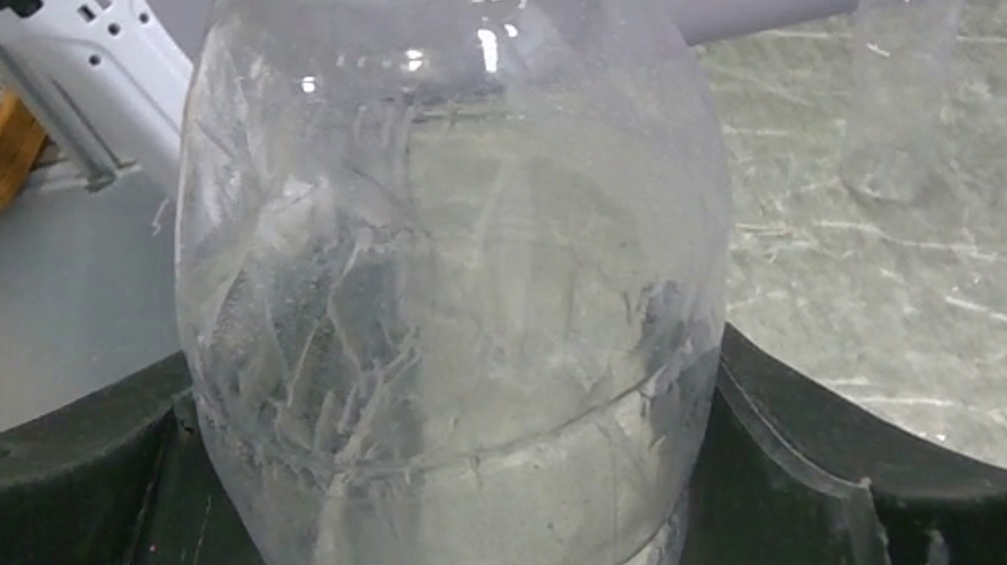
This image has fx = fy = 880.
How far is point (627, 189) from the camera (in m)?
0.080
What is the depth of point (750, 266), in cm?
63.5
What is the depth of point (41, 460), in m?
0.073
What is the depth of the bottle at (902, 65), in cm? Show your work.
True size ≈ 6.3 cm
Opposite edges: (851, 57), (949, 73)
Size in the image = sqrt((949 - 851)^2 + (73 - 57)^2) = 99 px
Distance = focal length * true size / size in the image = 880 * 6.3 / 99 = 56.0 cm
